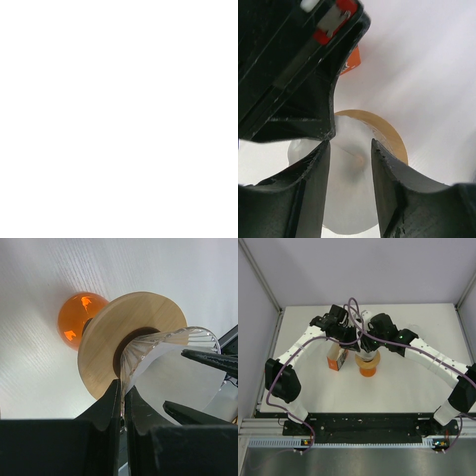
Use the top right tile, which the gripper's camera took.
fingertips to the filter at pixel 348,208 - 6.2 cm
